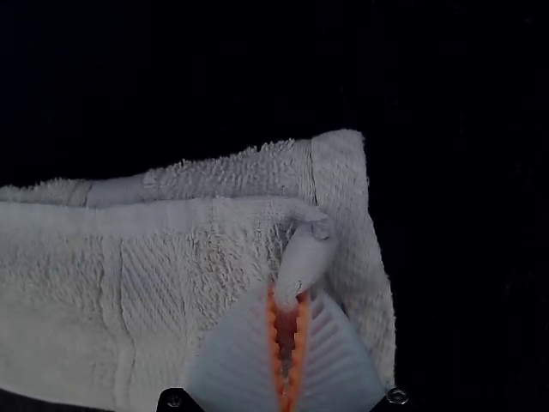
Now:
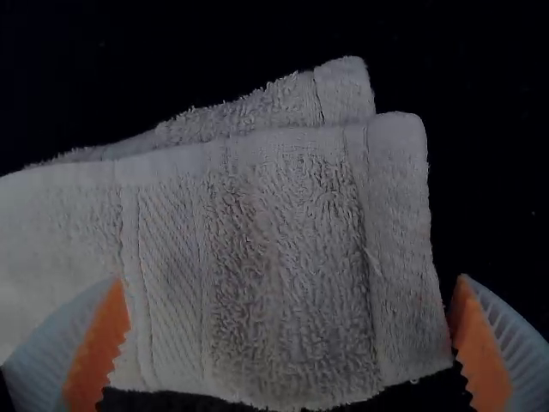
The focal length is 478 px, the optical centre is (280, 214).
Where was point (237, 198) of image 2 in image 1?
[222, 257]
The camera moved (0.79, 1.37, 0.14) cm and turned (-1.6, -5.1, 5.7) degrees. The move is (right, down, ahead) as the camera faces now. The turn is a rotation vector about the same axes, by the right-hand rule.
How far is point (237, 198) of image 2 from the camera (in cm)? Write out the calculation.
In image 1: (222, 257)
Lens distortion: small
With the camera's turn undone = (222, 257) rotated by (1.6, 5.1, -5.7) degrees = (269, 247)
Disparity in y = 247 − 198 = 49 px
Pixels from centre = 247 − 214 = 33 px
Depth = (focal length × move down − pixels from centre × move ahead) / disparity = (478 × 1.37 − 33 × 0.14) / 49 = (654.86 − 4.62) / 49 = 650.24 / 49 = 13.3 cm
